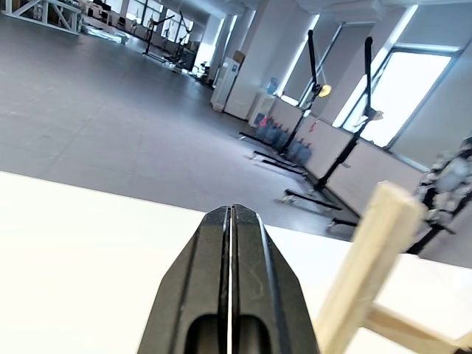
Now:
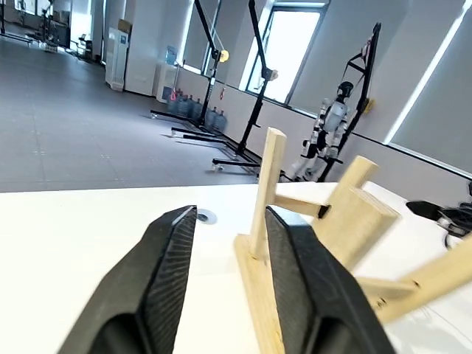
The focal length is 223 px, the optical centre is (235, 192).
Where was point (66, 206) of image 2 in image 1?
[91, 213]
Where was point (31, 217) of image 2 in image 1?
[47, 216]
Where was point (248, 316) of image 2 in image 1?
out of view
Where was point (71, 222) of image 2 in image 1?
[84, 235]
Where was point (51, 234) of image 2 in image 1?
[52, 244]
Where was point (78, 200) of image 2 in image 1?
[109, 208]
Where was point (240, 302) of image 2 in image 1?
out of view
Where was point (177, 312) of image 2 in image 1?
on the gripper
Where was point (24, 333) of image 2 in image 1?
out of view
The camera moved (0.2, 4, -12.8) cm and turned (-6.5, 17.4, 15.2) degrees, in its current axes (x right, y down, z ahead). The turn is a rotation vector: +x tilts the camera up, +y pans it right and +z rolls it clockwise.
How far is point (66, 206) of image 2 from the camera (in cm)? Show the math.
In image 1: (91, 213)
Lens distortion: small
Corrected for the turn = (91, 213) rotated by (6.5, -17.4, -15.2) degrees = (-16, 248)
Shift in x = -16 - 66 = -82 px
Pixels from centre = -16 - 235 = -251 px
Depth = (focal length * move right - pixels from centre * move ahead) / shift = (223 * 0.2 - (-251) * (-12.8)) / (-82) = (44.6 - 3212.8) / (-82) = -3168.2 / (-82) = 38.6 cm
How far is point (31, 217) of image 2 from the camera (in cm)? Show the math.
In image 1: (47, 216)
Lens distortion: small
Corrected for the turn = (47, 216) rotated by (6.5, -17.4, -15.2) degrees = (-89, 273)
Shift in x = -89 - 31 = -120 px
Pixels from centre = -89 - 235 = -324 px
Depth = (focal length * move right - pixels from centre * move ahead) / shift = (223 * 0.2 - (-324) * (-12.8)) / (-120) = (44.6 - 4147.2) / (-120) = -4102.6 / (-120) = 34.2 cm
